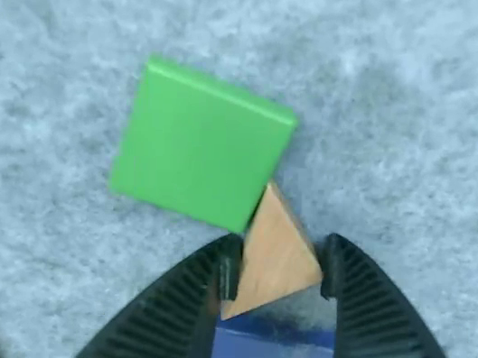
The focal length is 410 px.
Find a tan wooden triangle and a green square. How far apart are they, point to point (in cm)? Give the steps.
Tan wooden triangle: at (270, 265), depth ≈ 10.8 cm
Green square: at (201, 144), depth ≈ 9.5 cm
Difference across the image ≈ 3.5 cm
Depth difference = 10.8 - 9.5 = 1.3 cm
Distance = √(difference across the image² + depth difference²) = √(3.5² + 1.3²) = 3.7 cm
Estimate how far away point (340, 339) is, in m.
0.085
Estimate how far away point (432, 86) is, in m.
0.097
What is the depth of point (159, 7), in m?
0.091
